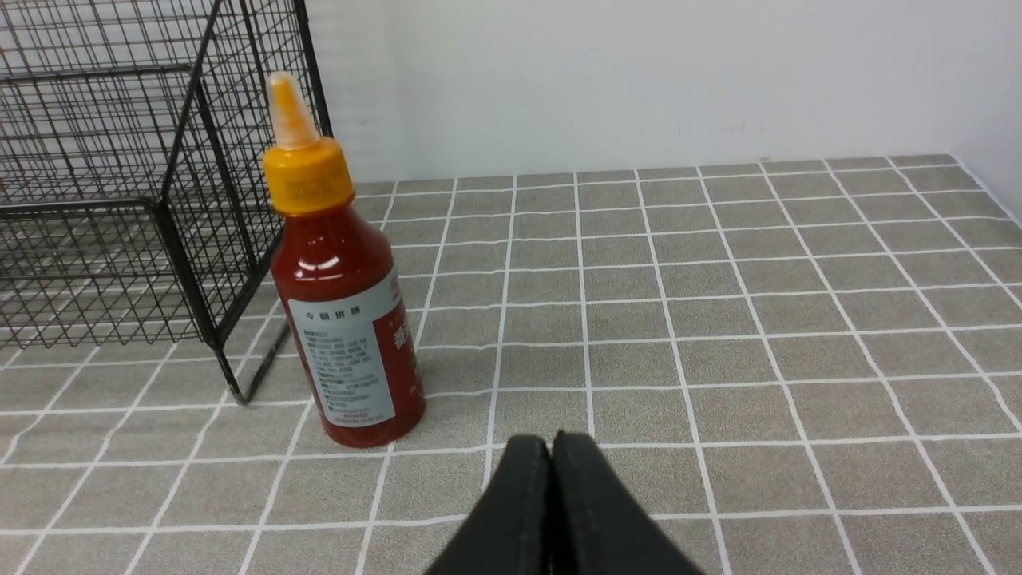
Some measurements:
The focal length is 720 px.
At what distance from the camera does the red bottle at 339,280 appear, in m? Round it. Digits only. 0.31
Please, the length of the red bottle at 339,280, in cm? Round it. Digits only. 18
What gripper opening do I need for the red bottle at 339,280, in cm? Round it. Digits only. 5
